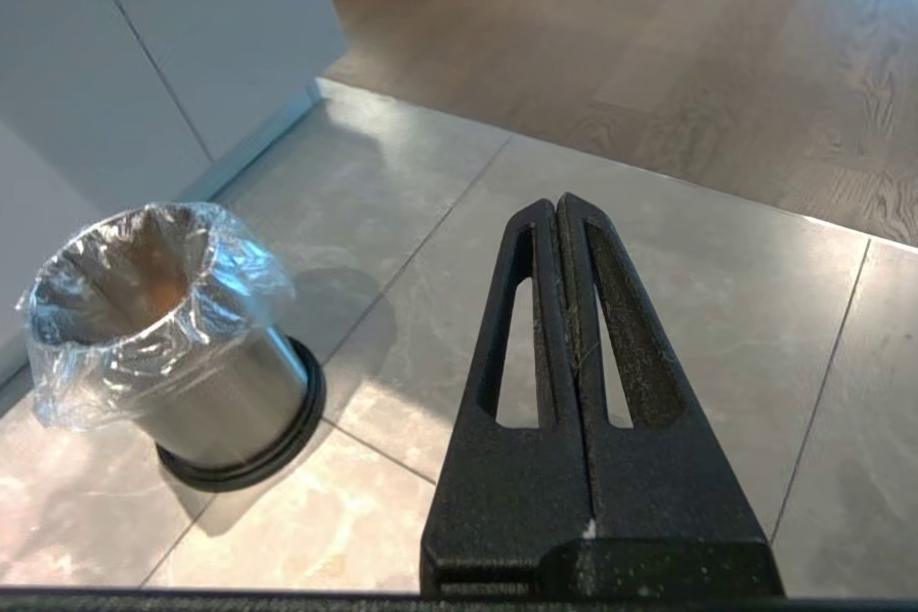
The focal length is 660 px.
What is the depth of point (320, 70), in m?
1.17
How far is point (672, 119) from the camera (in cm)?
113.6
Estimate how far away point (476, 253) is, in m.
1.00
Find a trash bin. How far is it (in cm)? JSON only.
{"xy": [162, 352], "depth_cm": 60.9}
